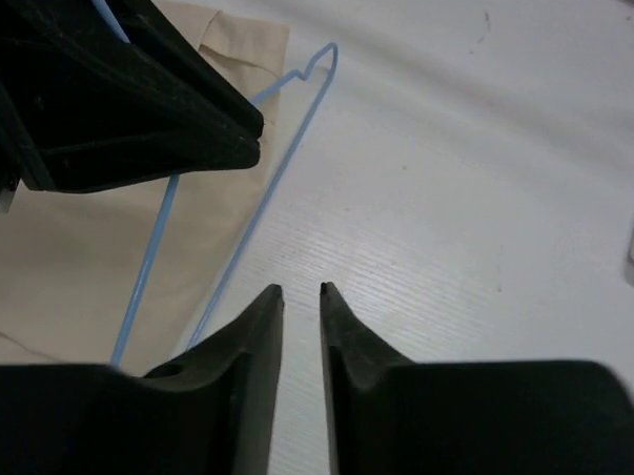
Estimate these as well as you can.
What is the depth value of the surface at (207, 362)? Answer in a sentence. The surface at (207, 362) sits 0.080 m from the camera.
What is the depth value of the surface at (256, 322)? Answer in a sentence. The surface at (256, 322) sits 0.104 m from the camera.
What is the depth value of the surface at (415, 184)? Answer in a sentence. The surface at (415, 184) sits 0.346 m from the camera.
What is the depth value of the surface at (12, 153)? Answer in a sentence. The surface at (12, 153) sits 0.134 m from the camera.
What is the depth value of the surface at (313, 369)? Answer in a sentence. The surface at (313, 369) sits 0.285 m from the camera.
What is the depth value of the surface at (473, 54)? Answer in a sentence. The surface at (473, 54) sits 0.403 m from the camera.
